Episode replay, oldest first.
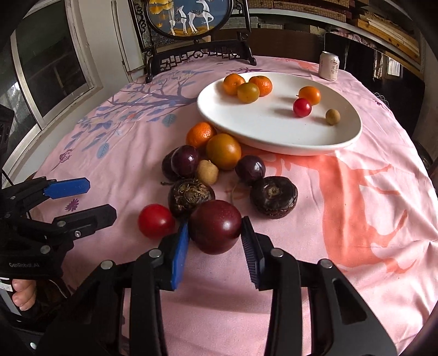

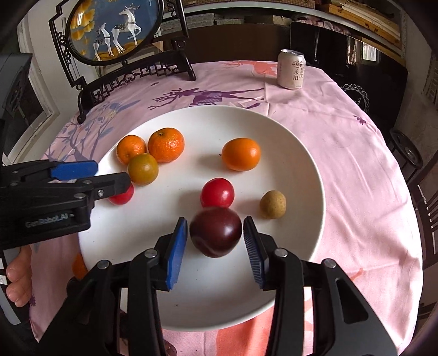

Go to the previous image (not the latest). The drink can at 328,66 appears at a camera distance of 327 millimetres.
